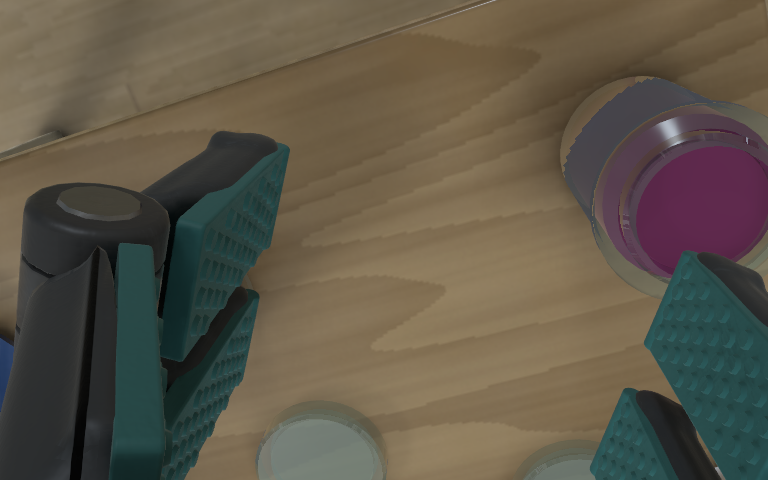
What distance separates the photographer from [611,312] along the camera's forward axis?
29.3 centimetres

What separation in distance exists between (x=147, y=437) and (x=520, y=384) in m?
0.271

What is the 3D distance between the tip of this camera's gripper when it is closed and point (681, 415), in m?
0.046

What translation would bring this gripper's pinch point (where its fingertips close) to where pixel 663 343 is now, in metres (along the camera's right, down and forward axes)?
(0.039, -0.001, 0.003)

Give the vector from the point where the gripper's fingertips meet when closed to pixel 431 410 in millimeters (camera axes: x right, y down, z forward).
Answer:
(9, 55, 188)

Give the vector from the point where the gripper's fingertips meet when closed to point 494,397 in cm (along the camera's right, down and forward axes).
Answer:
(3.6, 4.8, 18.3)

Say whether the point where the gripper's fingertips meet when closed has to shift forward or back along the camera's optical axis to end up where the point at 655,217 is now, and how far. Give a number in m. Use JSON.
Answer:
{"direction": "forward", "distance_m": 0.076}

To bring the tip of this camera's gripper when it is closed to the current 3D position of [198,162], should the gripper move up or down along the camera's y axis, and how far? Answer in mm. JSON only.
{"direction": "up", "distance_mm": 31}

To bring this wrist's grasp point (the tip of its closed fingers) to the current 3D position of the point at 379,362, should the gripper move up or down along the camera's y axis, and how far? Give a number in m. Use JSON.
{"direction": "down", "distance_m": 0.033}

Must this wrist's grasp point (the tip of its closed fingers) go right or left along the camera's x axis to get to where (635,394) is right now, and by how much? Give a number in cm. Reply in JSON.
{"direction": "right", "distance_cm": 3.7}

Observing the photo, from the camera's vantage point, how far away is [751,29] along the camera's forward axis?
0.831ft

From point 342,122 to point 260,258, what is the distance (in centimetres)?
6.6

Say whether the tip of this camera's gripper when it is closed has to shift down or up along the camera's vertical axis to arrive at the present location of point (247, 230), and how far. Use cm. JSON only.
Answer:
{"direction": "up", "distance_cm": 2.1}

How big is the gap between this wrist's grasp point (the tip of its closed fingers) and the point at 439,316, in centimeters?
17.3

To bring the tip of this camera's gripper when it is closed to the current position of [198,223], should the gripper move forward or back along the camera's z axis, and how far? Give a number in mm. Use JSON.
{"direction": "back", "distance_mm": 39}

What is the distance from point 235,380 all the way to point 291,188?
0.155m

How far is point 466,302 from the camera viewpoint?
296 mm

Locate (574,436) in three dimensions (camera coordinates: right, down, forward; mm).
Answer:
(83, 85, 314)

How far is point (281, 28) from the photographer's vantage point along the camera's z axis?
1082 millimetres

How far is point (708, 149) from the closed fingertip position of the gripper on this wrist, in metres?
0.111
